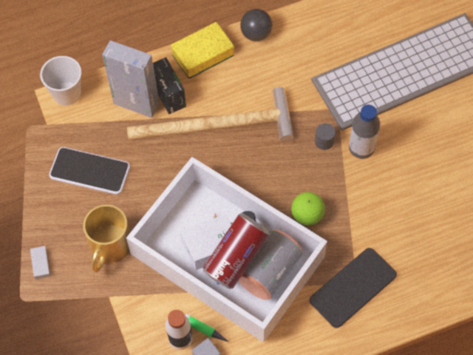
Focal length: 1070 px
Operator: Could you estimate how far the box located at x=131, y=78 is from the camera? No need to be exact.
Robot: about 2.0 m
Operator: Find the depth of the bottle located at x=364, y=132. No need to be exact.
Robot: about 2.0 m
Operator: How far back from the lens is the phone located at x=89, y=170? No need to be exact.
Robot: about 2.1 m
